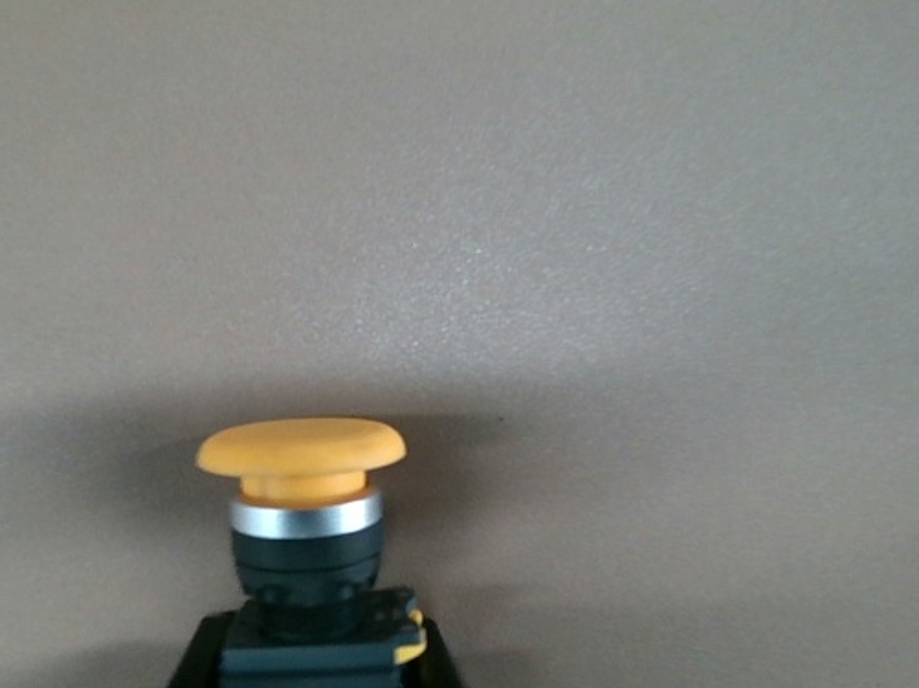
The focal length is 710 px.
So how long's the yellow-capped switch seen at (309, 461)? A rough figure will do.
4cm end to end.
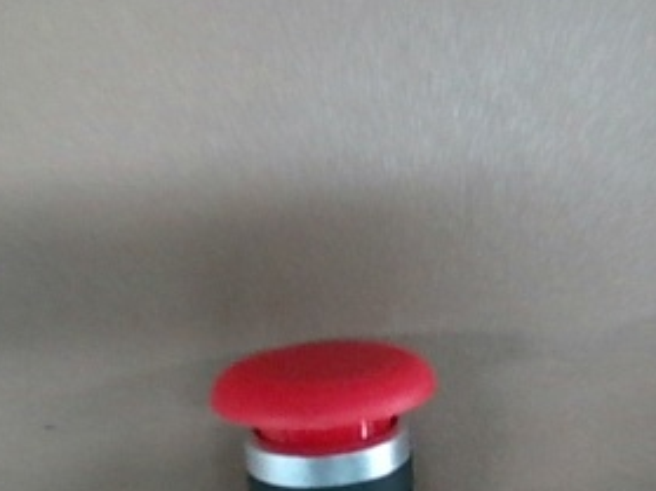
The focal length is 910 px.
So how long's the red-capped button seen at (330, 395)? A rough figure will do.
4cm end to end.
